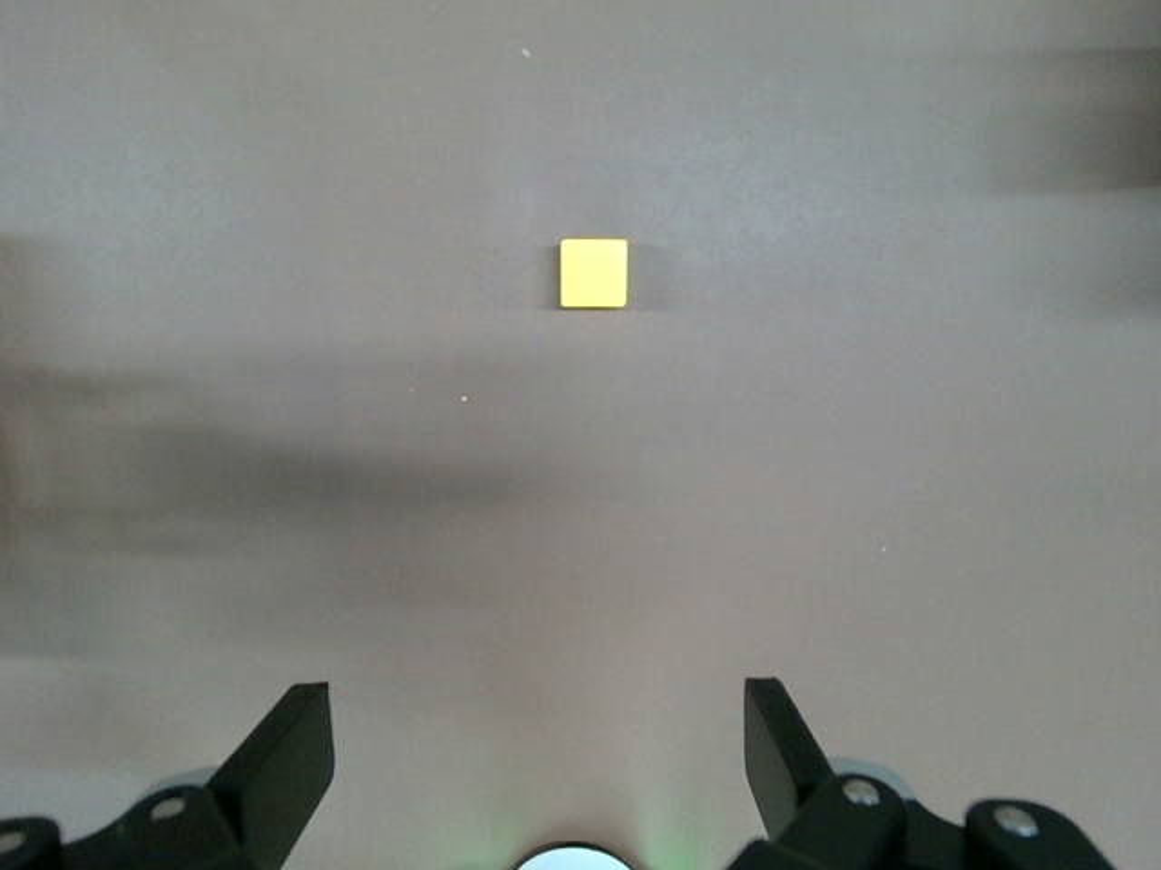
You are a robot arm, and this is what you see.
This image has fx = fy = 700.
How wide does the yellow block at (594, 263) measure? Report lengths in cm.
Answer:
5.0 cm
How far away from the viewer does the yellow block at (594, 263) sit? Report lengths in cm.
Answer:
53.1 cm
